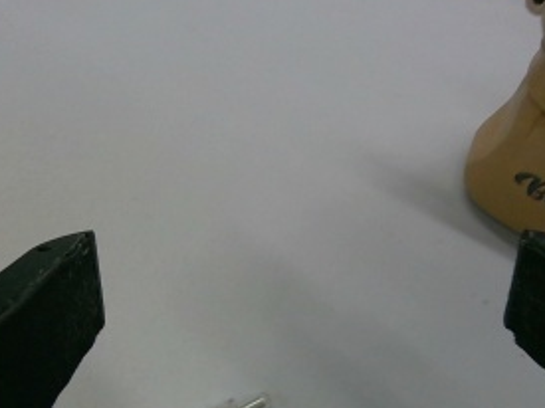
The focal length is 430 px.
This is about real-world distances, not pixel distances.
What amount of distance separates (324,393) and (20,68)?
10.86 inches

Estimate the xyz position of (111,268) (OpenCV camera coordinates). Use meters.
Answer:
(-0.071, 0.029, 0.188)

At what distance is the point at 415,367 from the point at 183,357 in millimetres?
88

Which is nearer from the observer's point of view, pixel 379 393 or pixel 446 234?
pixel 379 393

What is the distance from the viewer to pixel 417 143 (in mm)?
228

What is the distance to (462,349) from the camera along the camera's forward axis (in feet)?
0.535

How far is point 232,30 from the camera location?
299 mm

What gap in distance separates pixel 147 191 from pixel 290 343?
0.104 meters

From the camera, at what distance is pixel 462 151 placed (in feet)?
0.734

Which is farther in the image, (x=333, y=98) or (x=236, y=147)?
(x=333, y=98)

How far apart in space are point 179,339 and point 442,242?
0.120 metres

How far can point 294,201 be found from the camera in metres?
0.208

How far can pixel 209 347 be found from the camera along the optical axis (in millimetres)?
166

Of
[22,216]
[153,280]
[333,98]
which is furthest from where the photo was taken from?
[333,98]

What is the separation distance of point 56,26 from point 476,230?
310 millimetres

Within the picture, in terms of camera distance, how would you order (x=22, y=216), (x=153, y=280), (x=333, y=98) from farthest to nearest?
(x=333, y=98) > (x=22, y=216) > (x=153, y=280)

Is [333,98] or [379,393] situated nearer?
[379,393]

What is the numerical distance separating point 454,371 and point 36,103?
0.866ft

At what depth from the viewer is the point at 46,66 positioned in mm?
283

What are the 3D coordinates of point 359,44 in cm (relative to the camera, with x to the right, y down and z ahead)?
(5.7, -10.4, 28.4)

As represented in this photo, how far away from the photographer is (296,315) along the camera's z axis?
17.3 cm

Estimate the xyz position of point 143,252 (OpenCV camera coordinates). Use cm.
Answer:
(-5.8, 2.2, 19.3)

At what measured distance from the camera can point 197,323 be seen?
172mm
